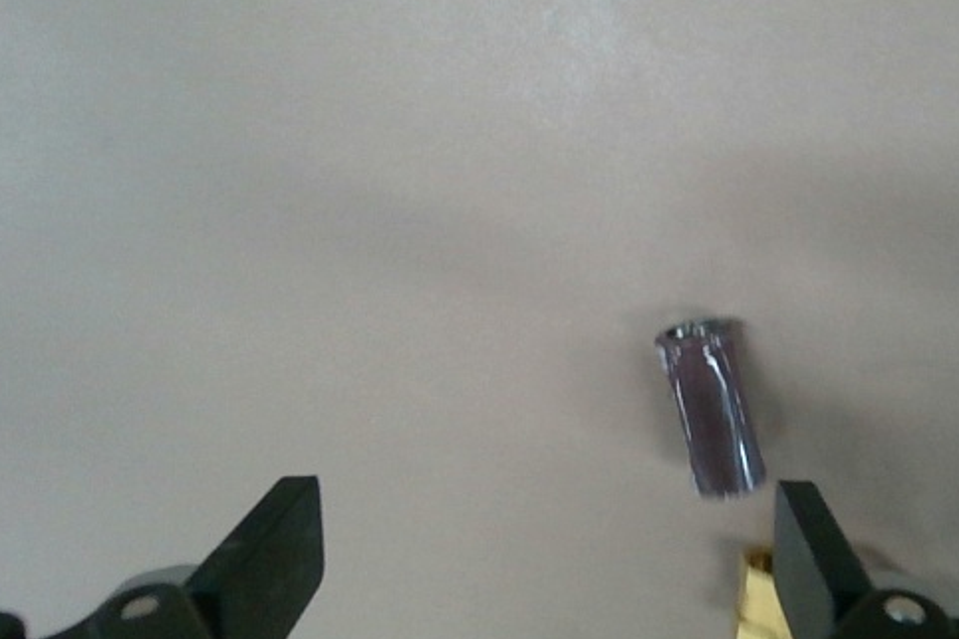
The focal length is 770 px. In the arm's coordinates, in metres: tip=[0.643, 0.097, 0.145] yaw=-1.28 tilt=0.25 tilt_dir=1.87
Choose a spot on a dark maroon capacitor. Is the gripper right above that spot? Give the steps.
Dark maroon capacitor: at (697, 350)
Where the gripper would land: (660, 352)
Error right in the picture ≈ 0.018 m
Error up in the picture ≈ 0.008 m
Picture right, in the arm's axes = (cos(yaw), sin(yaw)) = (cos(-1.28), sin(-1.28)) = (0.287, -0.958)
Picture up, in the arm's axes = (-sin(yaw), cos(yaw)) = (0.958, 0.287)
Move = error right × picture right + error up × picture up = 0.018 × (0.287, -0.958) + 0.008 × (0.958, 0.287) = (0.013, -0.015) m
New position = tip + move = (0.643, 0.097) + (0.013, -0.015) = (0.656, 0.082) m
Distance to move = √(0.013² + (-0.015)²) = 0.01985 m
Lined up (within 0.02 m)? 0.01985 < 0.02, so yes
